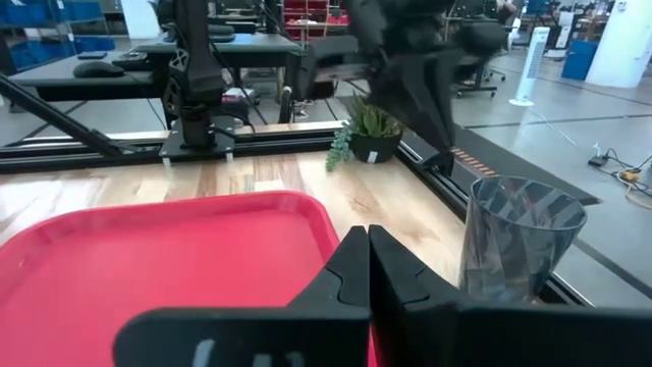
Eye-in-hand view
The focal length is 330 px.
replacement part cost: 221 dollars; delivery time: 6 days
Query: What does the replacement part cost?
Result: 221 dollars
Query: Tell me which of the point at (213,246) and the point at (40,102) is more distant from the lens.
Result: point at (40,102)
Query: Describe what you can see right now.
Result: I see a wooden table with a red tray, a small potted plant, a clear tumbler and a dark robot arm, in a workshop-like room with desks and equipment behind, and my black gripper in the foreground.
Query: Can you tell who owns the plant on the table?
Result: No, I can't tell from the image.
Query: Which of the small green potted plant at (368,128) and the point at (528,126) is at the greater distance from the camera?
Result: point at (528,126)
